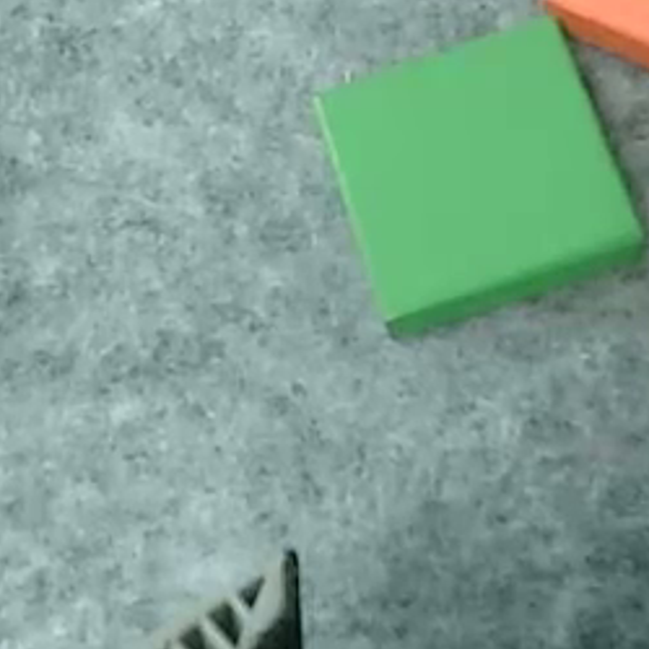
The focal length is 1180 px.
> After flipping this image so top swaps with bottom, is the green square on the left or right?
right
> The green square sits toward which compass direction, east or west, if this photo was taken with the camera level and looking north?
east
